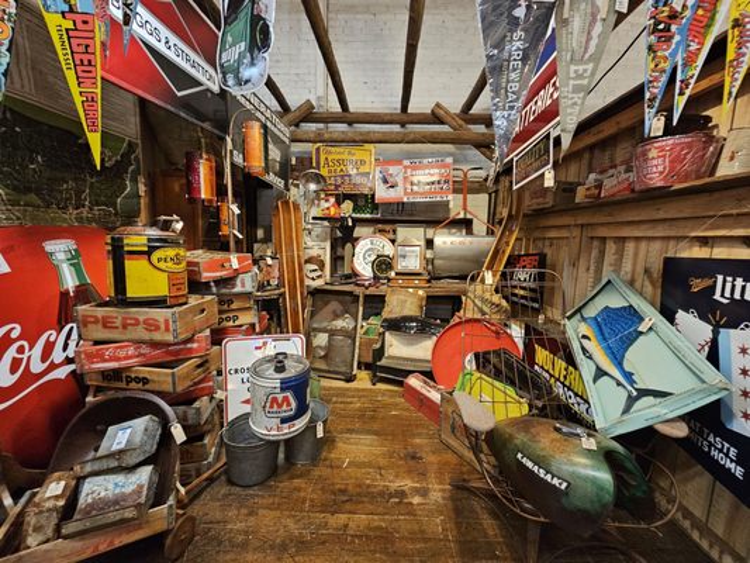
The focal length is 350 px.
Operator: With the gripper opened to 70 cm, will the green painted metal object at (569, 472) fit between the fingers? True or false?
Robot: true
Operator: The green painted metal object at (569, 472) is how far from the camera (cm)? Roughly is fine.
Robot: 93 cm
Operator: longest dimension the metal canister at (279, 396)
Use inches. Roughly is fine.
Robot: 13 in
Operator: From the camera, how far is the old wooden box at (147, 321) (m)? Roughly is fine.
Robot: 1.23 m
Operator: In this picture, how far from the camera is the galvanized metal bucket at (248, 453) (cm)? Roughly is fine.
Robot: 137 cm
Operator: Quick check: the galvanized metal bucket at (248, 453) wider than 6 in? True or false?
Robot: true
